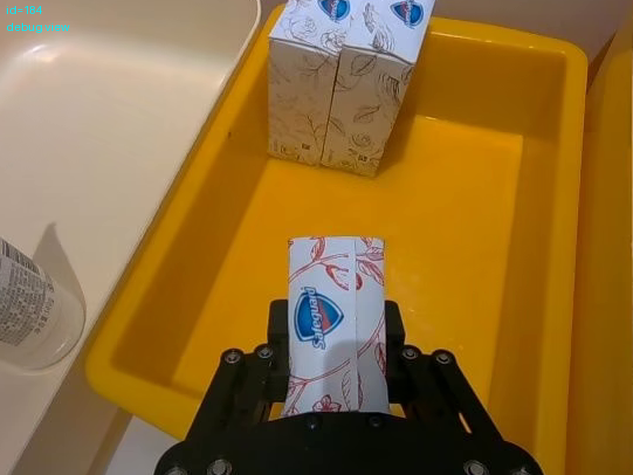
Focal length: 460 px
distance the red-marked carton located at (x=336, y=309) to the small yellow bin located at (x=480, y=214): 6 in
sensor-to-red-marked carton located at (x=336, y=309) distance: 6 in
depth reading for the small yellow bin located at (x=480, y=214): 11 in
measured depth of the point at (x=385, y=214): 11 in
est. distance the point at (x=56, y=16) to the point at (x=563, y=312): 16 in
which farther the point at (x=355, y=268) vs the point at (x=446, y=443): the point at (x=355, y=268)
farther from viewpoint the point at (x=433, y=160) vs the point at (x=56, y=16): the point at (x=56, y=16)
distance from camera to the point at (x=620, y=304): 6 in
